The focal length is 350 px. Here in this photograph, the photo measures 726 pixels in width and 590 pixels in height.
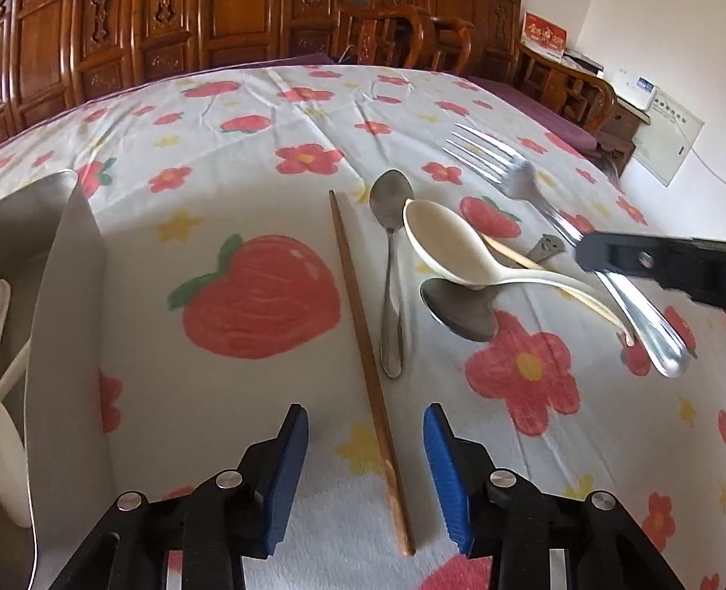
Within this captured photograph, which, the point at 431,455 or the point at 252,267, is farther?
the point at 252,267

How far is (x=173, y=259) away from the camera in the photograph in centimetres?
16.9

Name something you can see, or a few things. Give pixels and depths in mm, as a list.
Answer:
- dark wooden chopstick (367,361): 146 mm

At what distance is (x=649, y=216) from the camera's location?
4.095ft

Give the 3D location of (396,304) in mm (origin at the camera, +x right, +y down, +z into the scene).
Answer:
(17, 4, 170)

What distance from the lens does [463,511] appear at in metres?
0.065

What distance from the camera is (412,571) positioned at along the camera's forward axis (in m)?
0.092

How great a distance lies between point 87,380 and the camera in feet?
0.342

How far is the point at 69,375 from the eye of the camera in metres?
0.090

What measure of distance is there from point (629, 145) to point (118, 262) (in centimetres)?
190.0

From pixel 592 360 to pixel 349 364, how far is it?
14.0cm

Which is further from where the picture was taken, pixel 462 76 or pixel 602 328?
pixel 462 76

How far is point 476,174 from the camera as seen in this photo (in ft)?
0.921

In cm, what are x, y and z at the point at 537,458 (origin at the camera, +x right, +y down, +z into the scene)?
(7.7, 7.0, 12.5)

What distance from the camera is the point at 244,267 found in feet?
0.563

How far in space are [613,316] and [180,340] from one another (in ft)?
0.833

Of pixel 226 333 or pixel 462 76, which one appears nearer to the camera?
pixel 226 333

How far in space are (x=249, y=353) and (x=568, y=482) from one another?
154 mm
